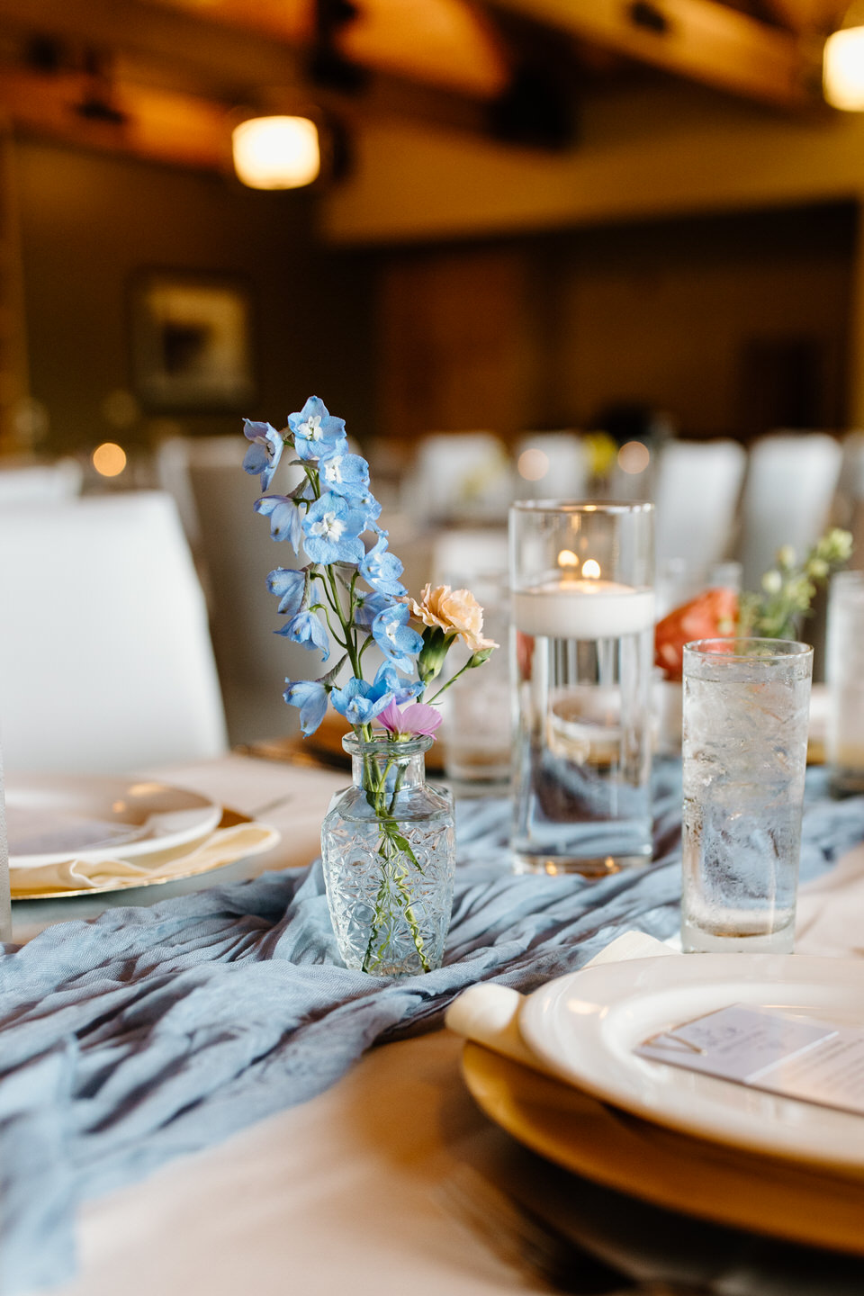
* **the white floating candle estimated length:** 8 cm
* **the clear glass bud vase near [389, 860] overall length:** 12 cm
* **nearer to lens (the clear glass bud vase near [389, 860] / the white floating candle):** the clear glass bud vase
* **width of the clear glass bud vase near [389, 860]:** 6 cm
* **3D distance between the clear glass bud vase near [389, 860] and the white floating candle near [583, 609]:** 25 cm
